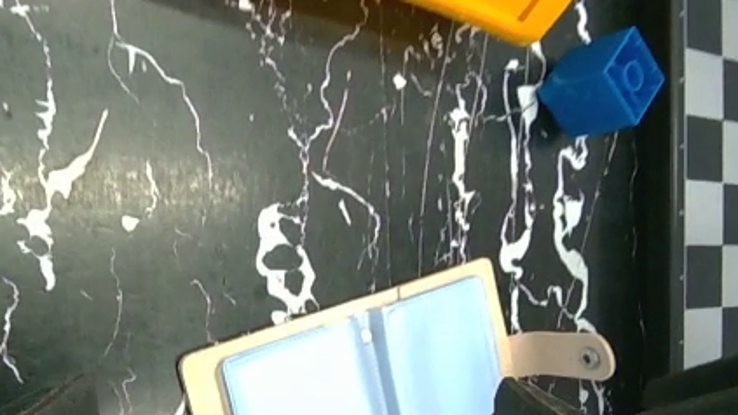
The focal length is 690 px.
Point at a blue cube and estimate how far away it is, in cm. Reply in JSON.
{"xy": [601, 88], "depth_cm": 30.9}
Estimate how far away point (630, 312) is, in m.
0.383
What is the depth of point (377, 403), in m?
0.288
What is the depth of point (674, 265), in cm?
36.6
